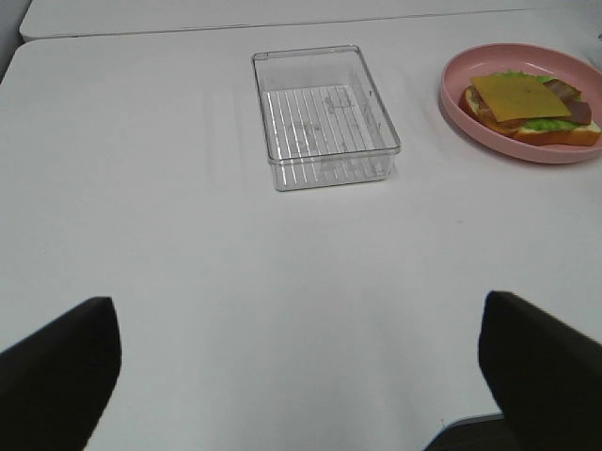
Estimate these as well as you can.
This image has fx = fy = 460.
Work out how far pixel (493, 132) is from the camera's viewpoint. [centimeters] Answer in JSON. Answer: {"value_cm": 50.0}
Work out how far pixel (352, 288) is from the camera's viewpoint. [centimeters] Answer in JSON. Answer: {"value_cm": 40.7}
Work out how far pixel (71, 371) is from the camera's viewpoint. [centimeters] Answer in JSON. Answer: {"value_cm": 9.7}
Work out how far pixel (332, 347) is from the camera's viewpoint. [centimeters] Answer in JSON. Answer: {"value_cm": 37.2}
